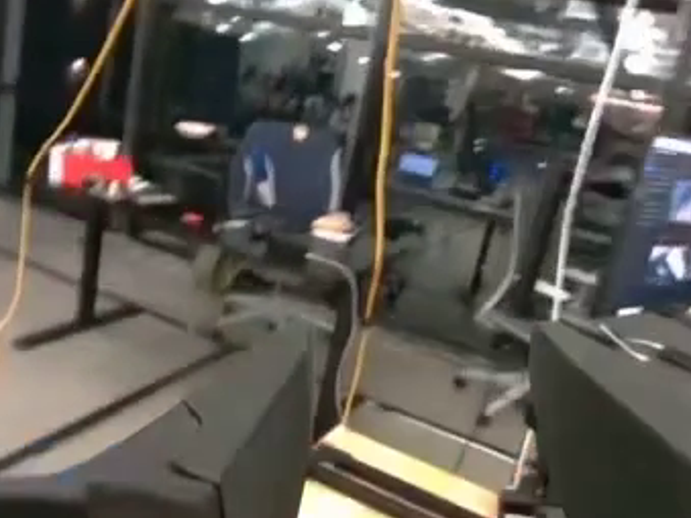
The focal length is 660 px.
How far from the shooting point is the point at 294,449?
0.087 meters

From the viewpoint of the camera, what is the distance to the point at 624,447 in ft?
0.248

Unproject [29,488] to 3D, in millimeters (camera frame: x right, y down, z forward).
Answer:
(-17, 12, 36)

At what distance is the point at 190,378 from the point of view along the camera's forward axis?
2490mm

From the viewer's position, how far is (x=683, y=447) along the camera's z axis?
0.066m

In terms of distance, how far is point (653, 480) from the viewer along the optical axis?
7.0 centimetres

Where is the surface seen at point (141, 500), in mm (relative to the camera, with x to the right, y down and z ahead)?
(-13, 16, 43)

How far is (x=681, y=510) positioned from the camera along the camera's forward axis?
0.213ft

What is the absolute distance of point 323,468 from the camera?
0.929 m

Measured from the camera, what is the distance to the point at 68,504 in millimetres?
36

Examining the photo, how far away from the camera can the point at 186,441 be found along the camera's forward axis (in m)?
0.066

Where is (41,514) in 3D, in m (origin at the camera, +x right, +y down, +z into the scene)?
(-0.017, 0.014, 0.037)
